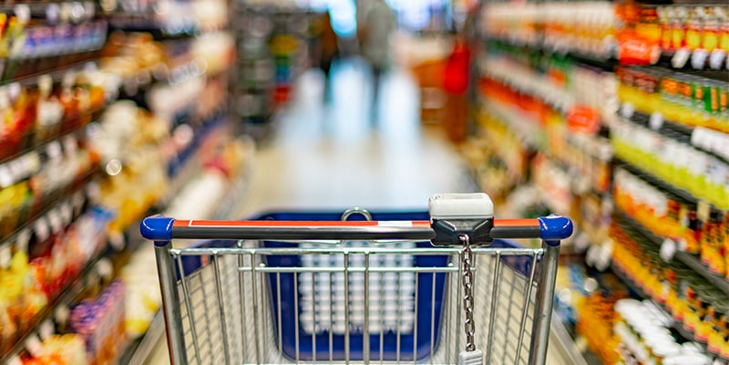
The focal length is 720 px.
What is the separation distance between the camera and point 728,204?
7.01 ft

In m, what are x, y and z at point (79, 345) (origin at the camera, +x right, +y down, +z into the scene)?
(-0.99, 0.57, 2.50)

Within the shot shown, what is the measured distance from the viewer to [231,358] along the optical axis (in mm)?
2049

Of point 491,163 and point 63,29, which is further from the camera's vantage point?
point 491,163

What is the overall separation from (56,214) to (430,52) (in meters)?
7.98

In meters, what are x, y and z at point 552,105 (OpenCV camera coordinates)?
(1.13, -0.46, 4.30)

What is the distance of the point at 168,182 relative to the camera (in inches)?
181

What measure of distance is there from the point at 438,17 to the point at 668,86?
14.8 metres

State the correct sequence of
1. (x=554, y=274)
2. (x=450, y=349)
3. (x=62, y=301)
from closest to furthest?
(x=554, y=274) < (x=450, y=349) < (x=62, y=301)

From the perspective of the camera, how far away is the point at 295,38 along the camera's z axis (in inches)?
456

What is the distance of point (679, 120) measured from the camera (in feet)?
8.18

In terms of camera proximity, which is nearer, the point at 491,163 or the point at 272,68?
the point at 491,163

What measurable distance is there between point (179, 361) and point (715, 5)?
6.59ft

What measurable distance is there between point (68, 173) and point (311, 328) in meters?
1.34

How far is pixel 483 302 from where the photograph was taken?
217cm

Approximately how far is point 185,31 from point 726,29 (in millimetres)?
4157

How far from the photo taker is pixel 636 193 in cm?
287

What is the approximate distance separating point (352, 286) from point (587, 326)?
117cm

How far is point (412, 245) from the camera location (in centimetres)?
228

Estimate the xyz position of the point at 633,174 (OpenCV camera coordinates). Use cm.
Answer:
(112, -3, 299)

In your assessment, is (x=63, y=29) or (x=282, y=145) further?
(x=282, y=145)

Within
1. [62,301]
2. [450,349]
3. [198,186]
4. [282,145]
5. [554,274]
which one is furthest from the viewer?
[282,145]

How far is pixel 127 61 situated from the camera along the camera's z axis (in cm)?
380
